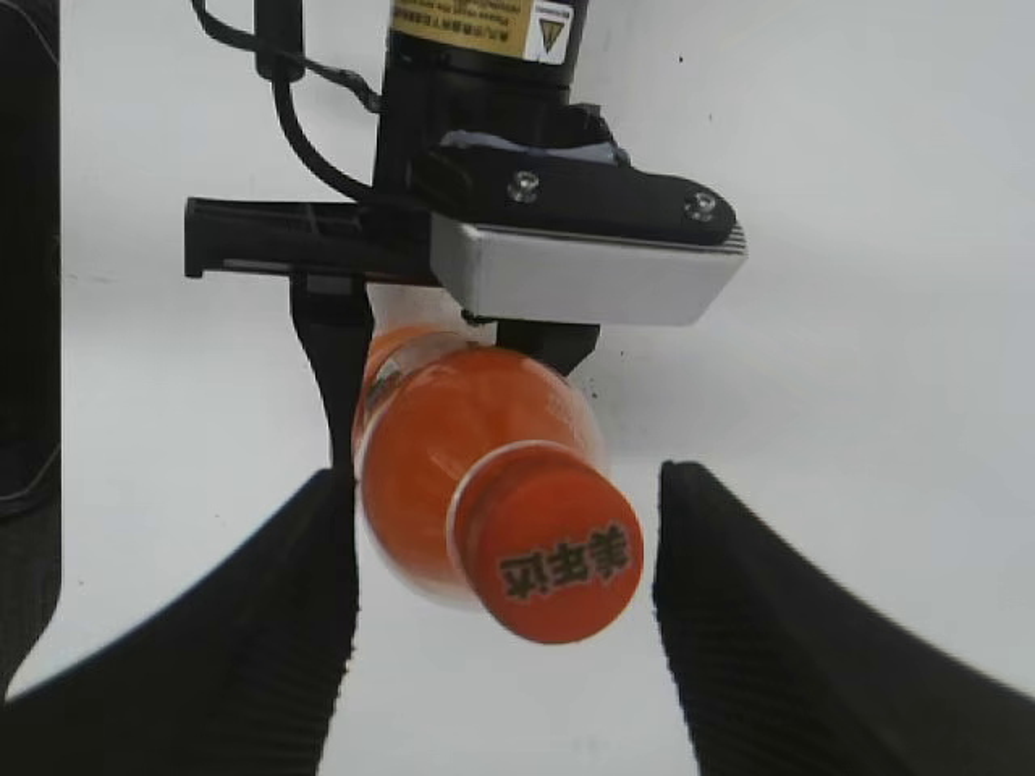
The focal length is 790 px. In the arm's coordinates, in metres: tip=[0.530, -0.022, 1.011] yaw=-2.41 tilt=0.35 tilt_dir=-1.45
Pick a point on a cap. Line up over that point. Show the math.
Cap: pixel (550, 558)
Going straight down, the gripper lands at: (436, 404)
Offset right in the picture ≈ 0.014 m
Offset up in the picture ≈ -0.018 m
Picture right, in the arm's axes = (cos(yaw), sin(yaw)) = (cos(-2.41), sin(-2.41)) = (-0.744, -0.668)
Picture up, in the arm's axes = (-sin(yaw), cos(yaw)) = (0.668, -0.744)
Move = offset right × picture right + offset up × picture up = 0.014 × (-0.744, -0.668) + (-0.018) × (0.668, -0.744) = (-0.022, 0.004) m
Target = tip + move = (0.530, -0.022) + (-0.022, 0.004) = (0.508, -0.018) m
Distance to move = √((-0.022)² + 0.004²) = 0.022 m
Already lined up (within 0.02 m)? 0.022 ≥ 0.02, so no
